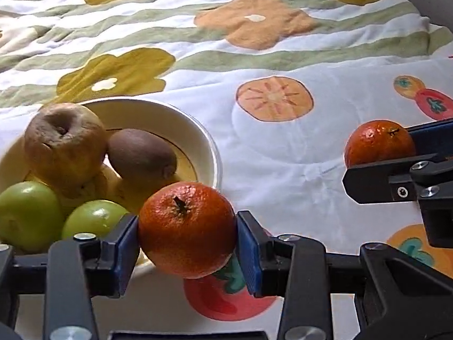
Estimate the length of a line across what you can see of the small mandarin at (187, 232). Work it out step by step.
True size ≈ 3.6 cm
Endpoints: (187, 181), (187, 279)
Apparent size = 279 − 181 = 98 px
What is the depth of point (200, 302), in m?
0.257
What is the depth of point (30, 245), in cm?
26.4
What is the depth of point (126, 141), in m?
0.320
